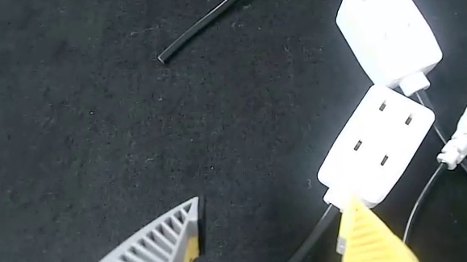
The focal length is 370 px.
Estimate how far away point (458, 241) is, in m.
0.159
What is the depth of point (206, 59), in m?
0.204
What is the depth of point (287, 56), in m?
0.198
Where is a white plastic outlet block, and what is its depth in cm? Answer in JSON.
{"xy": [381, 137], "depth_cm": 15.8}
